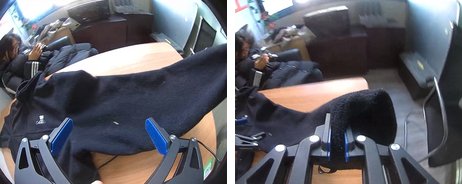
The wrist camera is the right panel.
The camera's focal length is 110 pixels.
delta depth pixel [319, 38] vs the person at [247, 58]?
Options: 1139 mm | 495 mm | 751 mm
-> 495 mm
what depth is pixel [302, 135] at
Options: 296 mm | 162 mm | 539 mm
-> 296 mm
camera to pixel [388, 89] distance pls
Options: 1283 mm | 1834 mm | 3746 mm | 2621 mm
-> 1283 mm
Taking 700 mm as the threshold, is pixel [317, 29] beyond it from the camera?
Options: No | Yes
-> Yes
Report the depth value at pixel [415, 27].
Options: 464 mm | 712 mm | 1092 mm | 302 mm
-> 1092 mm
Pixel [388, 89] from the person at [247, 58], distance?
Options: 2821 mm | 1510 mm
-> 1510 mm
